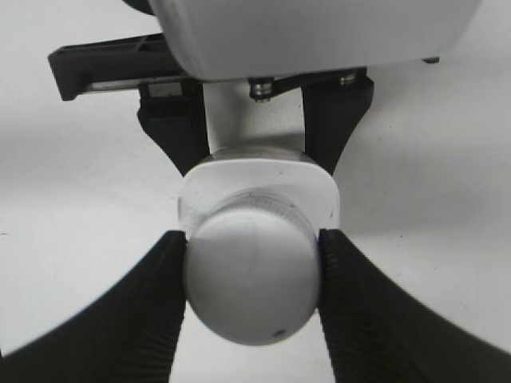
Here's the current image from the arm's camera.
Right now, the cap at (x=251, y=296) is 2.5 cm from the gripper tips.
